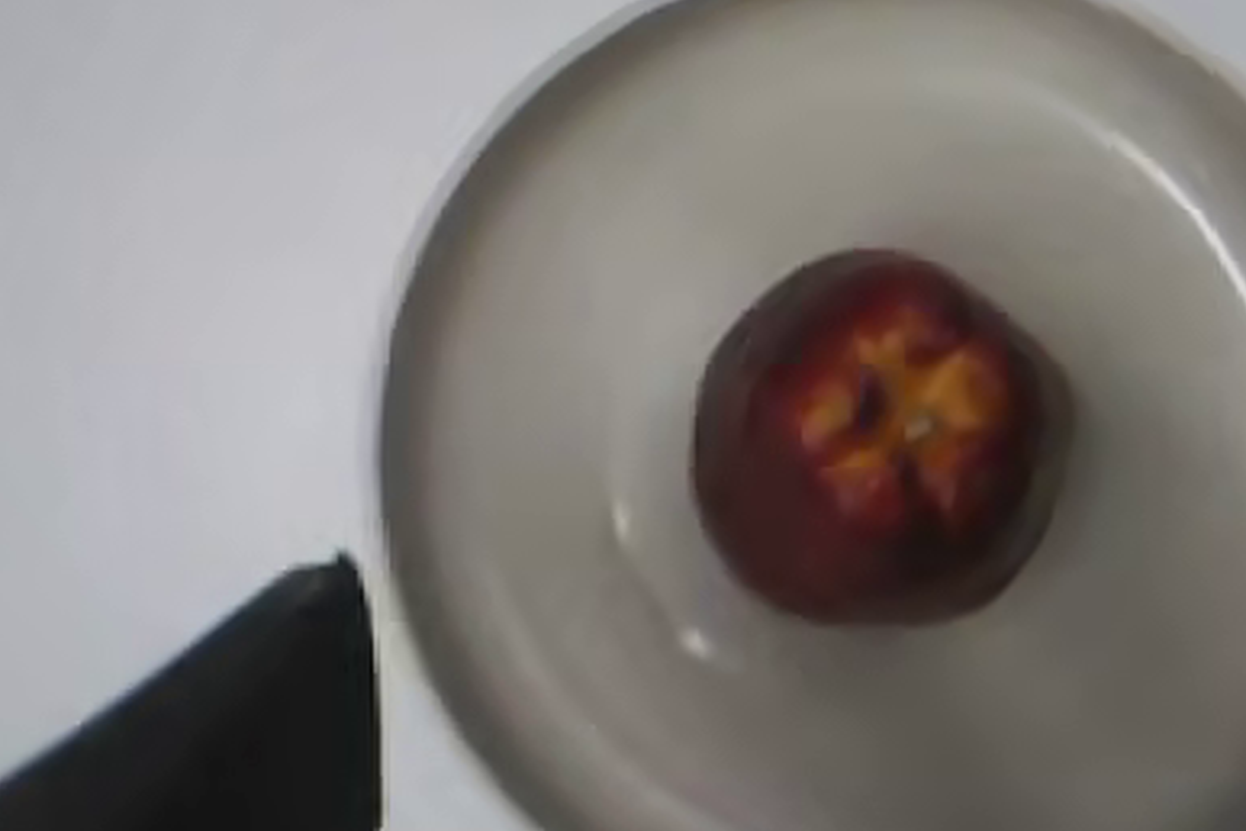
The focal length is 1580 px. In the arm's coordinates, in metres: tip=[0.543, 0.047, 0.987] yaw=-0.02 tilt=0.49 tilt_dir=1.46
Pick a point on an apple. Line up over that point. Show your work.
Apple: pixel (880, 436)
Where the gripper would land: (774, 546)
Gap right in the image ≈ 0.019 m
Gap up in the image ≈ 0.019 m
Image right, in the arm's axes = (cos(yaw), sin(yaw)) = (cos(-0.02), sin(-0.02)) = (1.000, -0.020)
Image up, in the arm's axes = (-sin(yaw), cos(yaw)) = (0.020, 1.000)
Move = gap right · image right + gap up · image up = 0.019 · (1.000, -0.020) + 0.019 · (0.020, 1.000) = (0.019, 0.019) m
Goal = tip + move = (0.543, 0.047) + (0.019, 0.019) = (0.562, 0.066) m
Length of the move = √(0.019² + 0.019²) = 0.027 m
Lined up to begin with (within 0.02 m)? 0.027 ≥ 0.02, so no
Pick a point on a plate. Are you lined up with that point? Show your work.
Plate: pixel (1189, 346)
Where the gripper would land: (774, 546)
Gap right in the image ≈ 0.091 m
Gap up in the image ≈ 0.040 m
Image right, in the arm's axes = (cos(yaw), sin(yaw)) = (cos(-0.02), sin(-0.02)) = (1.000, -0.020)
Image up, in the arm's axes = (-sin(yaw), cos(yaw)) = (0.020, 1.000)
Move = gap right · image right + gap up · image up = 0.091 · (1.000, -0.020) + 0.040 · (0.020, 1.000) = (0.092, 0.038) m
Goal = tip + move = (0.543, 0.047) + (0.092, 0.038) = (0.635, 0.085) m
Length of the move = √(0.092² + 0.038²) = 0.100 m
Lined up (within 0.02 m)? 0.100 ≥ 0.02, so no
